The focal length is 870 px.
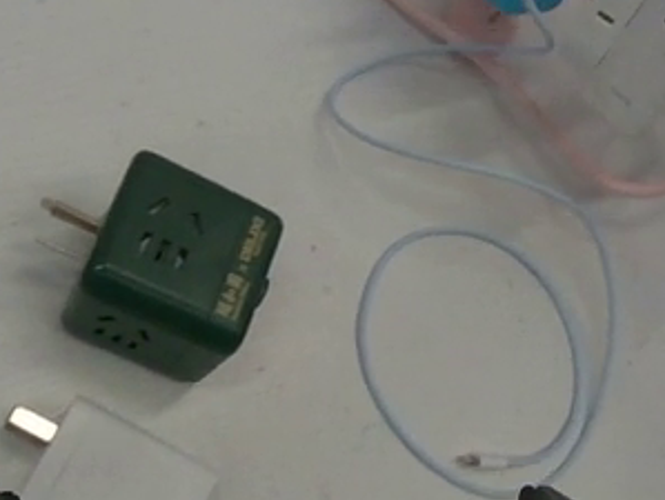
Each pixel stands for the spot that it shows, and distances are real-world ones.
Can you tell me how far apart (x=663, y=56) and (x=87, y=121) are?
0.226 m

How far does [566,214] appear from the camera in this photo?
1.464 ft

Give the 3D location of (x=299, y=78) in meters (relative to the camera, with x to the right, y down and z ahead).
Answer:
(-0.015, -0.076, 0.404)

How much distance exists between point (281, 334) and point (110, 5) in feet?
0.512

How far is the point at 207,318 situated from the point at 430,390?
0.428 ft

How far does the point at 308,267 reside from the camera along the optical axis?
0.370 metres

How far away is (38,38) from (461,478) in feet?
0.825

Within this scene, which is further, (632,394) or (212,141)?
(632,394)

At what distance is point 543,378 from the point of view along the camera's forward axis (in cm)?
40.3

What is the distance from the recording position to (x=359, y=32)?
430 mm

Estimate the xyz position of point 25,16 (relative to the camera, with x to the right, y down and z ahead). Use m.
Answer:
(-0.123, -0.092, 0.357)

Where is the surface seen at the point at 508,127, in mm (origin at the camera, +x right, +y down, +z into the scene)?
(89, -60, 450)

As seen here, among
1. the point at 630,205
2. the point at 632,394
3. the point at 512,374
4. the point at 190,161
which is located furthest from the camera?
the point at 630,205

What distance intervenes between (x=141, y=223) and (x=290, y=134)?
123 millimetres

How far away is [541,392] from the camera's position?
15.72 inches

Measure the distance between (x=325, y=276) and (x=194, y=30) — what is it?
12.2cm

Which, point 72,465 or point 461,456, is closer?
point 72,465

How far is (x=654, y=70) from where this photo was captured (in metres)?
0.350

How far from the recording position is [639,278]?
452 mm

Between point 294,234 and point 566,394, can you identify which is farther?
point 566,394

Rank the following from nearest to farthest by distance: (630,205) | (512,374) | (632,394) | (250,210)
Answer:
(250,210) < (512,374) < (632,394) < (630,205)

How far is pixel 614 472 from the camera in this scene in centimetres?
40.1

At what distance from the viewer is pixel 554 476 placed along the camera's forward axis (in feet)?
1.264
